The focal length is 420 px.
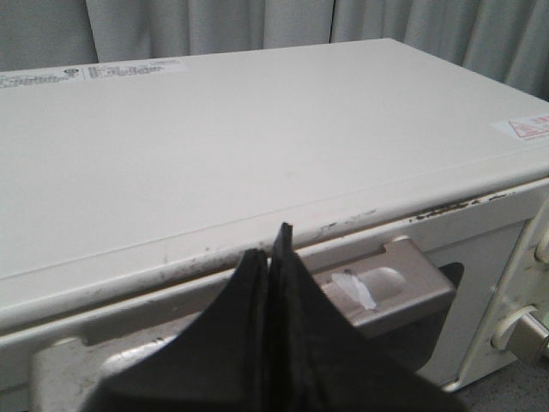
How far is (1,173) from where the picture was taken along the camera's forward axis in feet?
0.536

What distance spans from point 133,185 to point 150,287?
0.048 meters

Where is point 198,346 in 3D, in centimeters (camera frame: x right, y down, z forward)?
(-1.2, 2.6, 6.9)

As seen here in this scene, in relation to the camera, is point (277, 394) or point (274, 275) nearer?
point (277, 394)

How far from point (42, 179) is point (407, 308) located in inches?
5.46

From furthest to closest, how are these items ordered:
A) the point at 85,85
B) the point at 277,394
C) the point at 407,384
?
the point at 85,85 → the point at 277,394 → the point at 407,384

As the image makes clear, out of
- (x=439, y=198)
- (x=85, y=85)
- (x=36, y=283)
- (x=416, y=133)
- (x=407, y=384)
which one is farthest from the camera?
(x=85, y=85)

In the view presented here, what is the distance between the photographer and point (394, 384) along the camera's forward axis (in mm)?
61

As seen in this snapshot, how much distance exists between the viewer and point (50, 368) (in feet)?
0.365

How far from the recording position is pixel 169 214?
144mm

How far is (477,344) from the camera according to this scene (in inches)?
10.42

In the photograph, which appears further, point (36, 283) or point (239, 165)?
point (239, 165)

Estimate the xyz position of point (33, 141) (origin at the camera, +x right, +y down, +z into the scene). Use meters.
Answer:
(-0.107, -0.020, 0.187)

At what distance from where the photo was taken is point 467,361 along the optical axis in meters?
0.274

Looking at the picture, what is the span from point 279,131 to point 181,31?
334mm

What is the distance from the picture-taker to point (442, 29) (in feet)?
2.091

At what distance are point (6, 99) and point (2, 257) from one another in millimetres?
138

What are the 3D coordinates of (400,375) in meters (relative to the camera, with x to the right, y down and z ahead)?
(0.019, 0.028, 0.063)

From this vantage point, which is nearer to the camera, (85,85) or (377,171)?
(377,171)

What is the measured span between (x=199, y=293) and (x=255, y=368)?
0.066 m

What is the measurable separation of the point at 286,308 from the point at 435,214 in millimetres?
99

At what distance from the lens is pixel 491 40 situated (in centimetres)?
68.3

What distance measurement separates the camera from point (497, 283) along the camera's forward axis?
239 mm
